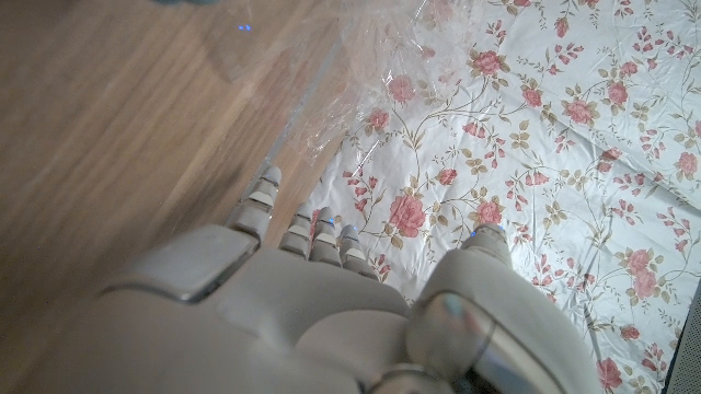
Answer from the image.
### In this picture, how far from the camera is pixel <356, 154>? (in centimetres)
54.4cm.

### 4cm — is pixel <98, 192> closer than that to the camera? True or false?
False.

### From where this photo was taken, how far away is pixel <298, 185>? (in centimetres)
37.9cm.

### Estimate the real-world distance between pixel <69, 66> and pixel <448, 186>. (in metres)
0.558m.

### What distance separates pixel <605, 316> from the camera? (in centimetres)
54.0cm.

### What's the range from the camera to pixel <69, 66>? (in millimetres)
74mm.

